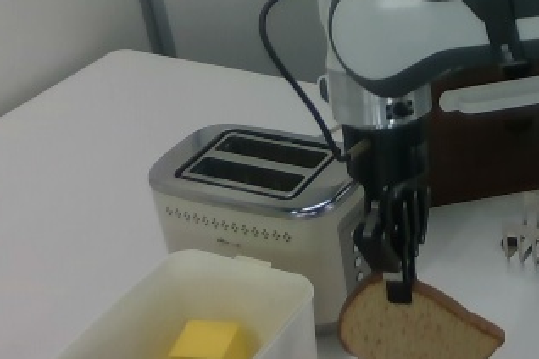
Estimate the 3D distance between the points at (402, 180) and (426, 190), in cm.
9.0
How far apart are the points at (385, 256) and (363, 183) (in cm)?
6.6
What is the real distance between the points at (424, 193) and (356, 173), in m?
0.100
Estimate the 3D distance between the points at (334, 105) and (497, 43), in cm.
23.4
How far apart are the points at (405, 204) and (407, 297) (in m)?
0.096
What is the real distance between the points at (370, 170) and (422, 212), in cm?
10.4
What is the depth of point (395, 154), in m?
0.882
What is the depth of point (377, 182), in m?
0.891
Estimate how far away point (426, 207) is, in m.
0.977
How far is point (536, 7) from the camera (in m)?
0.667
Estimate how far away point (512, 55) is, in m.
0.689
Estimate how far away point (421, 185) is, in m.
0.981
